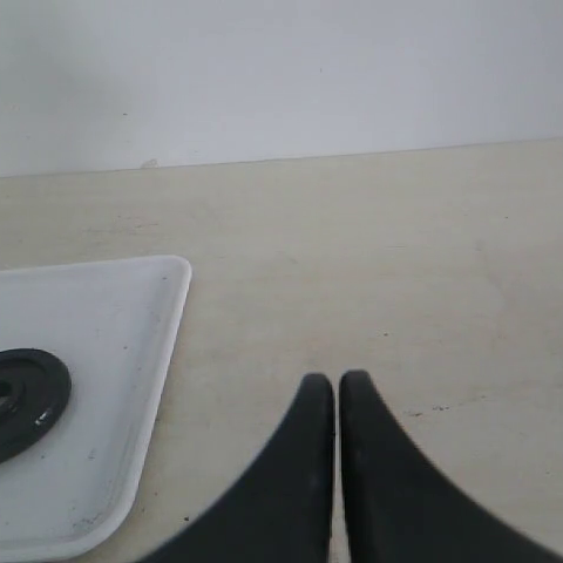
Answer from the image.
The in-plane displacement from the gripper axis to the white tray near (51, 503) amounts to 6 in left and 6 in down.
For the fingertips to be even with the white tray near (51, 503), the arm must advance 6 in.
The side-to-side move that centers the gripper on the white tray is 6 in left.
